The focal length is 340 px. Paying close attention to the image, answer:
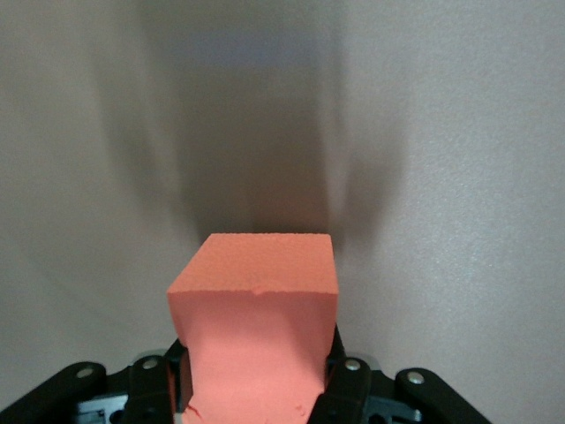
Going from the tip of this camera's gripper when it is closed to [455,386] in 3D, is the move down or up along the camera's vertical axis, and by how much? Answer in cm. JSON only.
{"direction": "down", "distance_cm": 3.1}

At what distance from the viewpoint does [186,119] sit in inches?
6.48

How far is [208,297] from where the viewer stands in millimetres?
116

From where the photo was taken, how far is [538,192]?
0.142 m

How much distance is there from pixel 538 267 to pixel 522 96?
0.249 ft

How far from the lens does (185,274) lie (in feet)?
0.413

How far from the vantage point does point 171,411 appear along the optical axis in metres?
0.087

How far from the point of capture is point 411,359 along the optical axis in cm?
18.5

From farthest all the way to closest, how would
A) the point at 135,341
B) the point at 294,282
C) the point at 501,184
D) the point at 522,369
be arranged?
the point at 135,341
the point at 522,369
the point at 501,184
the point at 294,282

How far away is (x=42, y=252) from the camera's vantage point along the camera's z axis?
217 mm

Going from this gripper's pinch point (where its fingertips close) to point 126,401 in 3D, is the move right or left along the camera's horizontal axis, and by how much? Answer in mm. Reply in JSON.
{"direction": "left", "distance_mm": 33}

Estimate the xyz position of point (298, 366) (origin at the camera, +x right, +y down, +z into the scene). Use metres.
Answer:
(0.005, 0.054, 0.122)

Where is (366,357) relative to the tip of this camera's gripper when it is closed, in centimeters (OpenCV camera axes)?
(5.6, 1.7, 2.7)

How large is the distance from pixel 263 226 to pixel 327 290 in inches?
2.71

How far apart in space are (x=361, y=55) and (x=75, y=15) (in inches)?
5.25

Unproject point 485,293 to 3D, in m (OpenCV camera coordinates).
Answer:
(0.096, 0.037, 0.163)

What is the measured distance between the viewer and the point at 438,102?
138 mm

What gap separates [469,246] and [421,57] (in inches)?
3.37

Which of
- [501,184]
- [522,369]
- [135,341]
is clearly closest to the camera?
[501,184]

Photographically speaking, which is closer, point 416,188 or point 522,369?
point 416,188

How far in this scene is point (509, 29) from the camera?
0.409ft

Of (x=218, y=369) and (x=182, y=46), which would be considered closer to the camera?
(x=218, y=369)

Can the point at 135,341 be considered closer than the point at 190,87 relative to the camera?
No

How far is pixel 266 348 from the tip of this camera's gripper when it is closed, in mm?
47

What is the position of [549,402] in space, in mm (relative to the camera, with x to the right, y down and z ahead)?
(136, 96, 176)

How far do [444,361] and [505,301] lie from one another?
0.046 m

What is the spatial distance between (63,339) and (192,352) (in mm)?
180
